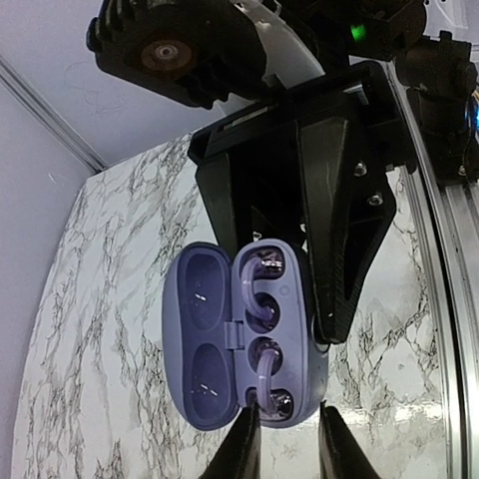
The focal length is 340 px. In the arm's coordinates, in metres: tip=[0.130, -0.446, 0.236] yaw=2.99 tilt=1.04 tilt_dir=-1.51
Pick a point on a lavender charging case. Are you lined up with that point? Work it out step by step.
Lavender charging case: pixel (213, 336)
Spot straight below the gripper: (292, 422)
Error right in the image ≈ -0.023 m
Error up in the image ≈ 0.028 m
Image right, in the arm's axes = (cos(yaw), sin(yaw)) = (cos(2.99), sin(2.99)) = (-0.989, 0.151)
Image up, in the arm's axes = (-sin(yaw), cos(yaw)) = (-0.151, -0.989)
Move = error right × image right + error up × image up = -0.023 × (-0.989, 0.151) + 0.028 × (-0.151, -0.989) = (0.019, -0.031) m
Goal = tip + move = (0.130, -0.446) + (0.019, -0.031) = (0.149, -0.477) m
Length of the move = √(0.019² + (-0.031)²) = 0.036 m
Lined up (within 0.02 m)? 0.036 ≥ 0.02, so no
